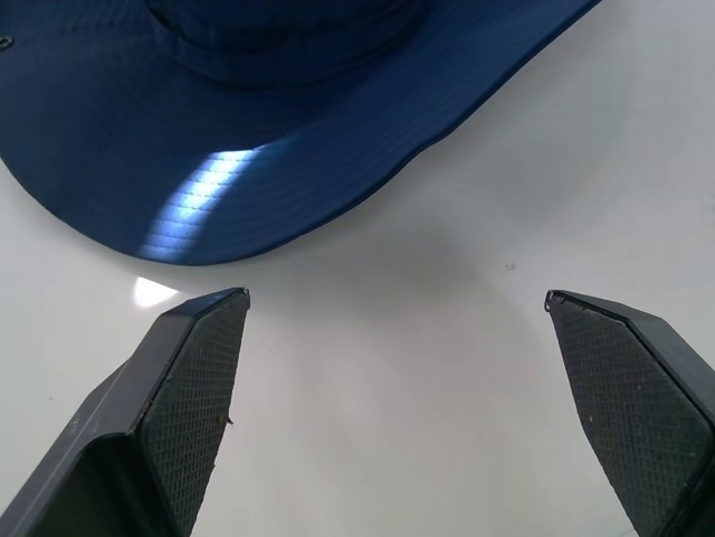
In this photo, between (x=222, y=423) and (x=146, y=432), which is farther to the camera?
(x=222, y=423)

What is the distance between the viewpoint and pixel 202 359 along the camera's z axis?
7.5 centimetres

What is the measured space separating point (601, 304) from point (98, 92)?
19.5 centimetres

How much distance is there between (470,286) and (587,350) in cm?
6.4

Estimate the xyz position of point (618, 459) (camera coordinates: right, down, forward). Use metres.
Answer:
(0.045, 0.033, 0.075)

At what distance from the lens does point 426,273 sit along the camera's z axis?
0.152 metres

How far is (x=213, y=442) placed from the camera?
0.079 m

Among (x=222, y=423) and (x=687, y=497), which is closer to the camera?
(x=687, y=497)

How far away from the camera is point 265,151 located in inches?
6.34

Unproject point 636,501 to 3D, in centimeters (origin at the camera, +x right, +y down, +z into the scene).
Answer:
(4.5, 3.7, 7.0)

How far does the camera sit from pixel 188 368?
0.225 ft

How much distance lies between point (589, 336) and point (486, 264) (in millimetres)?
68

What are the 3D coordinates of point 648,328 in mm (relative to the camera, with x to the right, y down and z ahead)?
(49, 10, 73)

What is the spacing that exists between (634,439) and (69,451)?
83mm

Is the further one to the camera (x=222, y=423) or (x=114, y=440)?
(x=222, y=423)

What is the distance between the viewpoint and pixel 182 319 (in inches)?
2.93

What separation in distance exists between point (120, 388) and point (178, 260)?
10.1 cm

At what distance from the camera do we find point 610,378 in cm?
7.8

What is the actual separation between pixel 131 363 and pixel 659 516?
8.2cm

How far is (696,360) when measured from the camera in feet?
0.216

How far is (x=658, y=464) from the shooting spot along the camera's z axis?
0.066m
